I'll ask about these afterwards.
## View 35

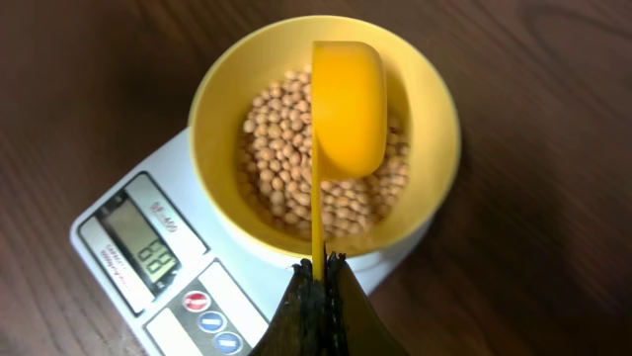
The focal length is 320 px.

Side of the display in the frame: left.
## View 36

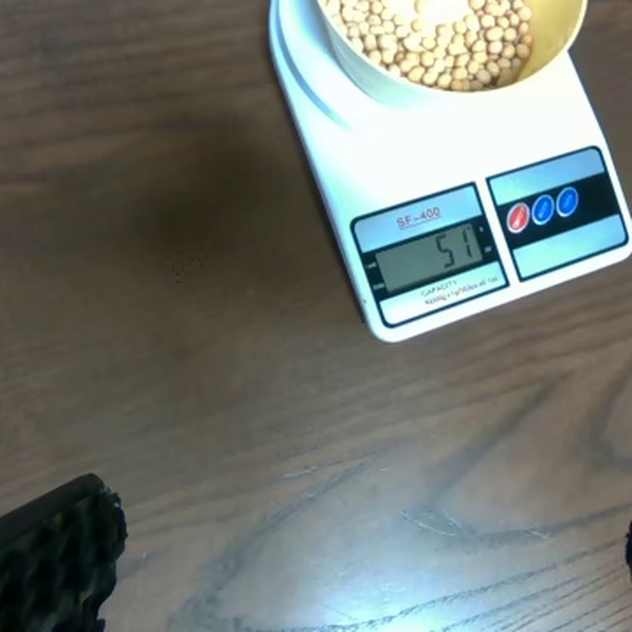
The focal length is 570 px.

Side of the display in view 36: right.
